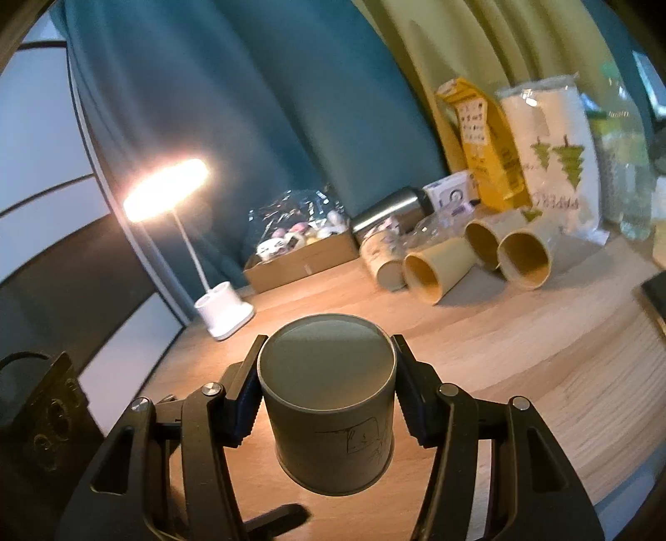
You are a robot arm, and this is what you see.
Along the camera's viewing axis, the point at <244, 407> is 7.6 centimetres out.
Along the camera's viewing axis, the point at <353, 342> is 10.7 centimetres out.
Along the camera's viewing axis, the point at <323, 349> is 10.5 centimetres out.
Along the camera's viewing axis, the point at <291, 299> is 51.2 centimetres out.
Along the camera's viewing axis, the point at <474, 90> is 28.4 centimetres out.
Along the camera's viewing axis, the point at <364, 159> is 50.8 centimetres out.
